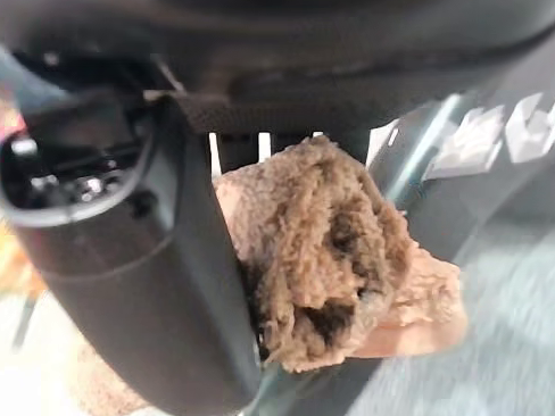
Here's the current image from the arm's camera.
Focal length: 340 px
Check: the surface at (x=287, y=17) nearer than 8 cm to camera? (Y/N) Y
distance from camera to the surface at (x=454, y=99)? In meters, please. The depth is 0.185 m.
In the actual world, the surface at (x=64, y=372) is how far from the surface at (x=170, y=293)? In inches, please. That's roughly 3.1 in.
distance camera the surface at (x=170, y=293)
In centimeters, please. Its depth is about 6.5 cm.
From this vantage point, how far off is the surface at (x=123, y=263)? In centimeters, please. I'd estimate 5.9 cm.
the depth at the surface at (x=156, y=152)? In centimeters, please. Estimated at 5.8 cm.
